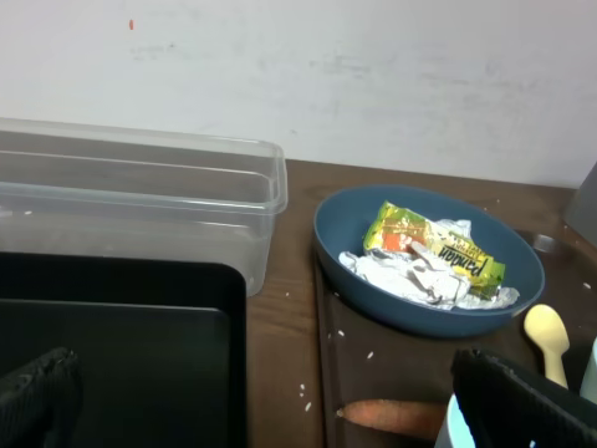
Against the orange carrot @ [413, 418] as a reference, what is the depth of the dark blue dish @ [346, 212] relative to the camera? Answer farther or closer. farther
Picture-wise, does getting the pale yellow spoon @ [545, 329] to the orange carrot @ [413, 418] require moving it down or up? down
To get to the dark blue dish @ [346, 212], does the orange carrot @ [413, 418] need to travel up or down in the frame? up
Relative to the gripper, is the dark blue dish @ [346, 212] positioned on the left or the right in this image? right
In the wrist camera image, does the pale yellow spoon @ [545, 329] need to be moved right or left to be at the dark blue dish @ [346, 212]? left
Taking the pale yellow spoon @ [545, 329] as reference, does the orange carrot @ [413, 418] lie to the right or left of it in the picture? left
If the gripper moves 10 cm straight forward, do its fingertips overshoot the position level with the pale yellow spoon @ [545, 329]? no
